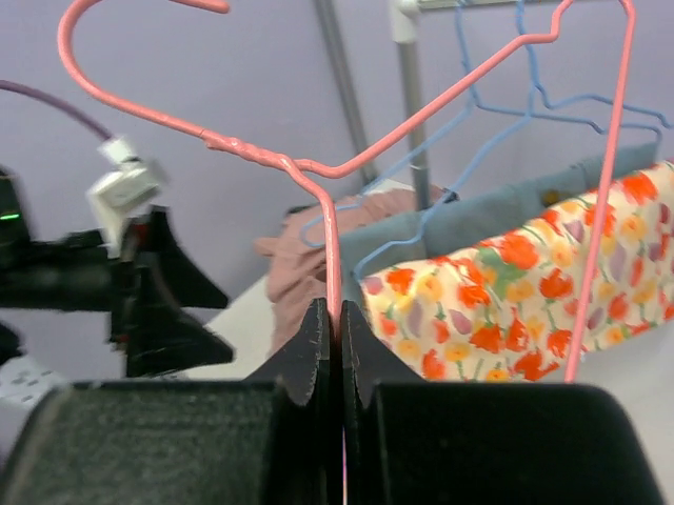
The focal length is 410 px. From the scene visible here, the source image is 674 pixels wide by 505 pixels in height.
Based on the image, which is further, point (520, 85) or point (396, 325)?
point (520, 85)

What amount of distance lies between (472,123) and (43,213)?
2.574 feet

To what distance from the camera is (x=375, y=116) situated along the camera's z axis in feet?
3.293

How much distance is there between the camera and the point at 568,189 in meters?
0.464

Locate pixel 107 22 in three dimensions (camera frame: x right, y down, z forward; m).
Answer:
(-0.362, -0.364, 0.633)

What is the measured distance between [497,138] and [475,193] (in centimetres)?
16.1

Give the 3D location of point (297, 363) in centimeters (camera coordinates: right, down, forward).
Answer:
(-0.9, 2.3, 8.9)

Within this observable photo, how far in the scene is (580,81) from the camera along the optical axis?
2.043 ft

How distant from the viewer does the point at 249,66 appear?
0.815 meters

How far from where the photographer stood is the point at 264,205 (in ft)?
3.167

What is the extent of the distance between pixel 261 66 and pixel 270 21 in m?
0.086

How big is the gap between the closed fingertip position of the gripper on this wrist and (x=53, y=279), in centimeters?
25.4

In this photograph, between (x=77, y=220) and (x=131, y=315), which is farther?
(x=77, y=220)

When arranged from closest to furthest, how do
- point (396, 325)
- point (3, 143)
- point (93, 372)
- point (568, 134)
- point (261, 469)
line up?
point (261, 469)
point (396, 325)
point (3, 143)
point (568, 134)
point (93, 372)

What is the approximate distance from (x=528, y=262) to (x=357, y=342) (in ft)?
1.154

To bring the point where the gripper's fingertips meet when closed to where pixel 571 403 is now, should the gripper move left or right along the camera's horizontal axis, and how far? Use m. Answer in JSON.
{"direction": "right", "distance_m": 0.020}

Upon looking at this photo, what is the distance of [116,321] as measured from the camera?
31.4 cm

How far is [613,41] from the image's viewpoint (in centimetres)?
56.2

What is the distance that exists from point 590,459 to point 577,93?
751 millimetres

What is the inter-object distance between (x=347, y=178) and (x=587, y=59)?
629mm

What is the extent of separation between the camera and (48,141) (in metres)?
0.633

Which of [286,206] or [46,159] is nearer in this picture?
[46,159]

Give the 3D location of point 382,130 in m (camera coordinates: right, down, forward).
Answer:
(0.103, -0.312, 1.020)

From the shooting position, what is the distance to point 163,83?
0.718 meters

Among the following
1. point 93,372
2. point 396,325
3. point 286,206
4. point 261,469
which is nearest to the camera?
point 261,469

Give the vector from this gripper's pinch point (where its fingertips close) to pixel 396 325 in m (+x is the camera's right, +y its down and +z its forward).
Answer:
(0.051, 0.042, 0.220)

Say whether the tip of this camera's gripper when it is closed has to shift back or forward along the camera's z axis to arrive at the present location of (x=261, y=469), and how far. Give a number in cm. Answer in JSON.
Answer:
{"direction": "back", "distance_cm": 11.7}
